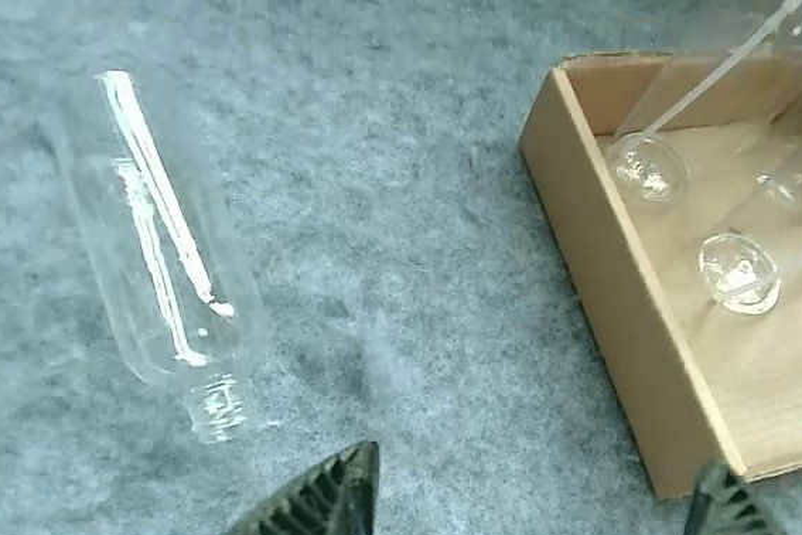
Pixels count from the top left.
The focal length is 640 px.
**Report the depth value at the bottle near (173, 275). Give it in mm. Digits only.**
210

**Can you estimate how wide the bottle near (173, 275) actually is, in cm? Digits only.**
4.5

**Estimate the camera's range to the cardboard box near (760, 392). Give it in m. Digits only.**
0.244

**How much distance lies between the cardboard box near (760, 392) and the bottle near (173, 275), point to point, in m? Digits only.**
0.217

